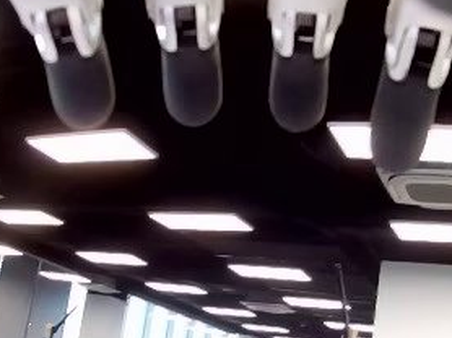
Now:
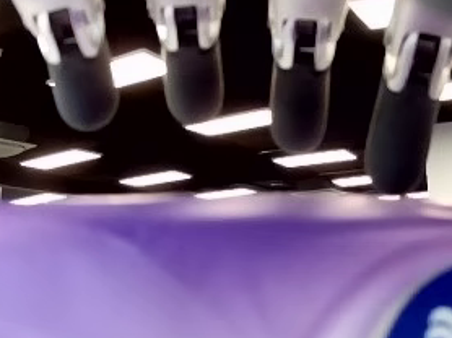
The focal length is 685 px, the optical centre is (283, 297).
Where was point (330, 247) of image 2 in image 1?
out of view
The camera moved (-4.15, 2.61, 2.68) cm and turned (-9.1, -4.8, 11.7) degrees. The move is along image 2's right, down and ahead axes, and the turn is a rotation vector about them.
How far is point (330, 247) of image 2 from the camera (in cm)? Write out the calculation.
In image 1: out of view, so can't triangulate
Depth by eye ≈ 5.9 cm
